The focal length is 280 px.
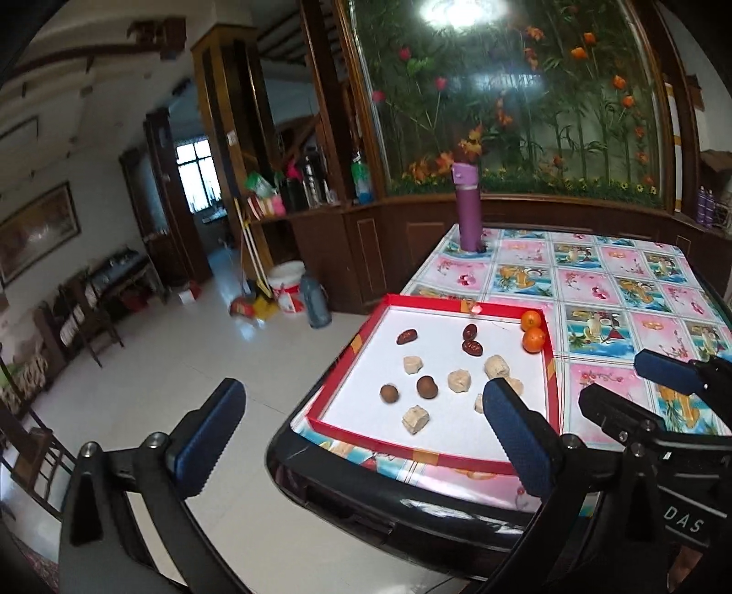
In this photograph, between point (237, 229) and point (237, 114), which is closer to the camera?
point (237, 114)

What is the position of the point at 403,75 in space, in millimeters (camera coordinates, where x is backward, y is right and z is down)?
(-1155, 219, -1228)

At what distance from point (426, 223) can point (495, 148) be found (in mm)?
579

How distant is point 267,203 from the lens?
1.80 meters

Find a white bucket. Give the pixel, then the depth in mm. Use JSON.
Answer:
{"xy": [287, 288], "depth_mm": 1913}

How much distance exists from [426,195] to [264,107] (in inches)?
60.38

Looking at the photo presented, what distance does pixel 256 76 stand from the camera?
160.7 cm

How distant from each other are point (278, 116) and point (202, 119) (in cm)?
285.3

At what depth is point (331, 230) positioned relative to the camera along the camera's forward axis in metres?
1.62

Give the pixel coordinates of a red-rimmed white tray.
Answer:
(412, 446)

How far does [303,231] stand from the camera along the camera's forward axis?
1.73 m

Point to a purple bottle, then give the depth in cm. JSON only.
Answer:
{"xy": [468, 215], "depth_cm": 61.5}

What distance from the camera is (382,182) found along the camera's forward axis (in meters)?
1.53

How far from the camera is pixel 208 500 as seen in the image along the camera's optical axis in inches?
32.75

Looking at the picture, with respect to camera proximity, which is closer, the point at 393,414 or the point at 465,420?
the point at 465,420

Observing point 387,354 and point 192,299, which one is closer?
point 387,354

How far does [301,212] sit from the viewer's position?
5.541 ft

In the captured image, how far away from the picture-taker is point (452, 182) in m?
1.35

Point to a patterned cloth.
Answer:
(618, 293)

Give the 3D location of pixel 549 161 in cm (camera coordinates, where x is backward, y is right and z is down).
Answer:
(-107.5, 95.3, -71.9)

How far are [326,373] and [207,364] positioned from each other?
169.7cm
